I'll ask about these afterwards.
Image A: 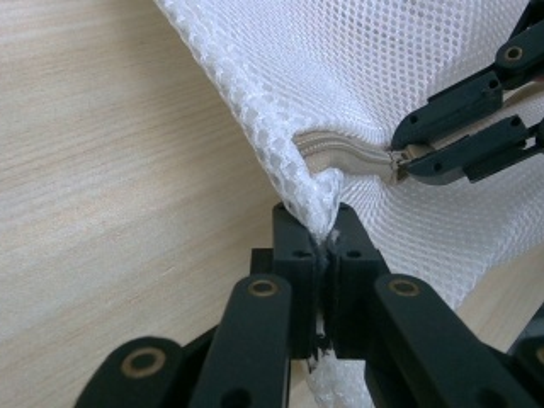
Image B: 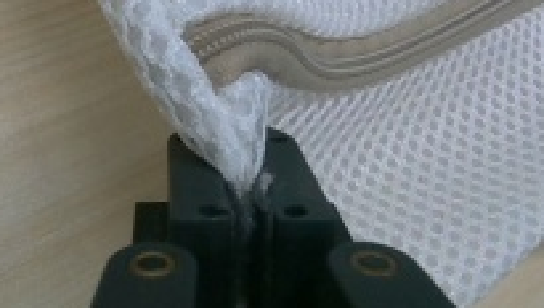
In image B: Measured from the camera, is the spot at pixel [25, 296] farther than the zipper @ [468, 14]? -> No
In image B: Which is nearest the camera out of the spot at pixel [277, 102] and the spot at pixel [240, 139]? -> spot at pixel [240, 139]
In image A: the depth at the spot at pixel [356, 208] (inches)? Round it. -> 6
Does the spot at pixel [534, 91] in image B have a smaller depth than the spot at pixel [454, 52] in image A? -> No
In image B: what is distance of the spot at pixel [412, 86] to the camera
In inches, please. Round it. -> 7
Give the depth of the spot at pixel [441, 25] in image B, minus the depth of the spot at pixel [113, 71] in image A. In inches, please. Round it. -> 2
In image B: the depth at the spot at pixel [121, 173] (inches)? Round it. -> 5
